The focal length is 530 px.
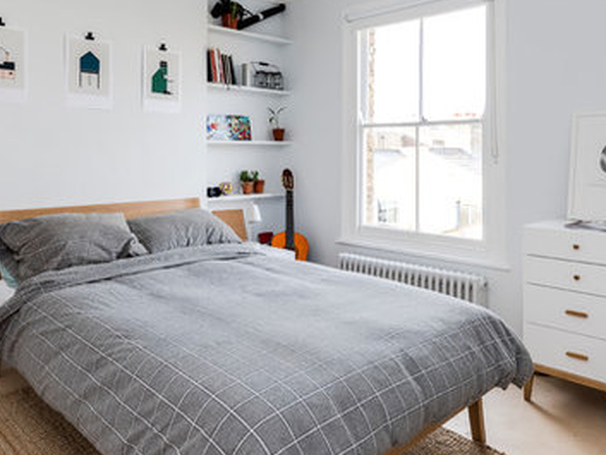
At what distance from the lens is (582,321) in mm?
2832

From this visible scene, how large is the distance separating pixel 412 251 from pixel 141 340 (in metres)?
2.52

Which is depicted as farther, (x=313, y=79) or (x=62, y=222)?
(x=313, y=79)

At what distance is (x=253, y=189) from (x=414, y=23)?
180cm

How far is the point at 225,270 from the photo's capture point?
2.84 meters

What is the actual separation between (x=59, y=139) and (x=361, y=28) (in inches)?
95.3

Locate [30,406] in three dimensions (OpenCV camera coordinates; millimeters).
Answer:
(-1383, 902, 2602)

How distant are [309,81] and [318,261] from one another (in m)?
1.54

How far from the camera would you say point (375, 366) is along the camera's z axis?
1.78 metres

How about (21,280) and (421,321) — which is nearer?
(421,321)

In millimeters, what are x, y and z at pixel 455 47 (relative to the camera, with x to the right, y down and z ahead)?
(1027, -1238, 3665)

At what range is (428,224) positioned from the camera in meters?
3.95

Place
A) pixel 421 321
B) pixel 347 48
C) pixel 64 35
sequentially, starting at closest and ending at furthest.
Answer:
pixel 421 321
pixel 64 35
pixel 347 48

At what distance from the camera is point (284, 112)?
15.4 ft

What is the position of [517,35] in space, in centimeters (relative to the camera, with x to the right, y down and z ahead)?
(130, -119, 333)

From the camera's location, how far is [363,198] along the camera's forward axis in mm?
4320

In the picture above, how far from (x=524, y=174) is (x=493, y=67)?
702mm

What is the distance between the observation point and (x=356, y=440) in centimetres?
159

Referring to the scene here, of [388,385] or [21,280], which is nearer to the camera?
[388,385]

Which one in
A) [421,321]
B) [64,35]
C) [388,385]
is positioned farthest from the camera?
[64,35]

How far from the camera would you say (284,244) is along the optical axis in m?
4.37

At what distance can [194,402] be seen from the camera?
1.52 m

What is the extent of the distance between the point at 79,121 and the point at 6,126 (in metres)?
0.46
